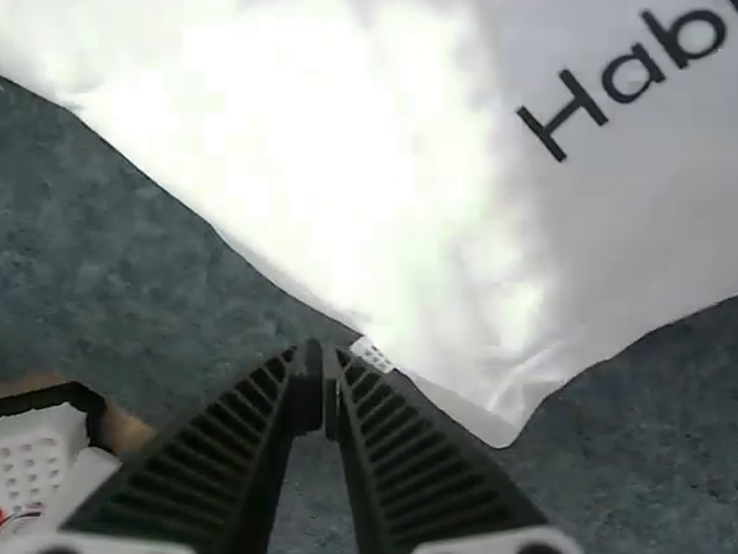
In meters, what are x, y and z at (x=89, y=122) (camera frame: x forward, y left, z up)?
(0.178, 0.084, 0.046)

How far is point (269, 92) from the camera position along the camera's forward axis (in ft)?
0.553

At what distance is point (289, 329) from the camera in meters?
0.215

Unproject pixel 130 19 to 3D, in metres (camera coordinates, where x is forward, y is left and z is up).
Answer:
(0.160, 0.064, 0.070)

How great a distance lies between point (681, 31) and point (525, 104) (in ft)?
0.138

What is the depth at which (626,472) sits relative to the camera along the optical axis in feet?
0.780

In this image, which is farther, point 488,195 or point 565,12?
point 488,195

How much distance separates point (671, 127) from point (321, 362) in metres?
0.118

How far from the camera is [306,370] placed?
0.405ft

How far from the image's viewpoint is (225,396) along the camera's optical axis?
0.362 ft

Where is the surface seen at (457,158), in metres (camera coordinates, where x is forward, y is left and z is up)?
(0.173, -0.026, 0.035)

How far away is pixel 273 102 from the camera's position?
0.558 feet

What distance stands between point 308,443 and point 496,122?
0.487 feet

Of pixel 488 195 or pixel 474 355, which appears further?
pixel 474 355

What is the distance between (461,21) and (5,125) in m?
0.141

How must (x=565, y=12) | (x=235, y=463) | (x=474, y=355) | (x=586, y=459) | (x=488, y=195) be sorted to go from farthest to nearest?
(x=586, y=459) → (x=474, y=355) → (x=488, y=195) → (x=565, y=12) → (x=235, y=463)

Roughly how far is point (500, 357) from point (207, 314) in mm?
105

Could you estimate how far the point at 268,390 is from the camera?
0.118 meters

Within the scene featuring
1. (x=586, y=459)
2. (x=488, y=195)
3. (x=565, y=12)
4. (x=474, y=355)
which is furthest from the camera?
(x=586, y=459)

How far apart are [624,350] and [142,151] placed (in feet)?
0.560

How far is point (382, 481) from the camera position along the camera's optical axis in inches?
3.62

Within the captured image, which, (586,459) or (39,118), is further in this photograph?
(586,459)

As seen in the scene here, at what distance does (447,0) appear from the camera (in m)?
0.154
